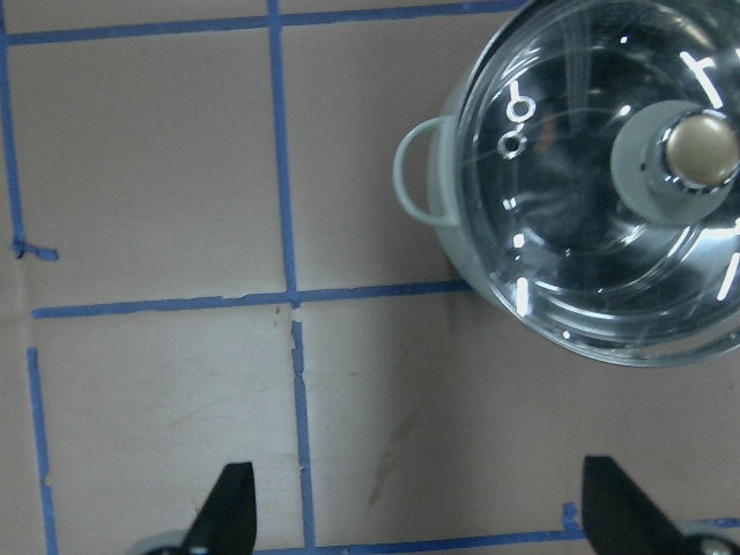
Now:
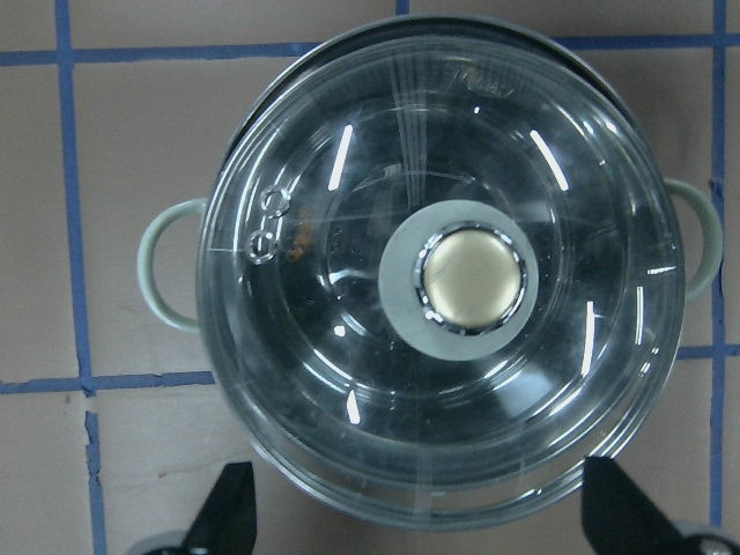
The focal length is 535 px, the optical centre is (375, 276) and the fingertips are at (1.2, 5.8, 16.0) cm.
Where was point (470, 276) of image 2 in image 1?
[705, 146]
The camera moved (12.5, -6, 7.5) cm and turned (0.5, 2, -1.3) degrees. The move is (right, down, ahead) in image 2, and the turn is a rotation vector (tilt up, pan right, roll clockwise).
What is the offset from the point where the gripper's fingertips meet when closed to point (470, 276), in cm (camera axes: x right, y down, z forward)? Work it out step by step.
Same point in image 1: (705, 146)
Lens distortion: small
With the camera's turn undone = (705, 146) rotated by (-0.5, -2, 1.3) degrees = (682, 161)
Disparity in x = 682 - 470 = 212 px
Pixels from centre = 682 - 375 = 307 px
Depth = (focal length * move right - pixels from centre * move ahead) / disparity = (535 * 12.5 - 307 * 7.5) / 212 = (6687.5 - 2302.5) / 212 = 4385 / 212 = 20.7 cm
Right of the camera = (x - centre x) * depth / focal length = (470 - 375) * 20.7 / 535 = 3.7 cm
Down from the camera = (y - centre y) * depth / focal length = (276 - 276) * 20.7 / 535 = 0.0 cm
Offset = (right, down, depth) - fingertips = (3.7, 0.0, 20.7) - (1.2, 5.8, 16.0) = (2.5, -5.8, 4.7) cm
Between the fingers? no
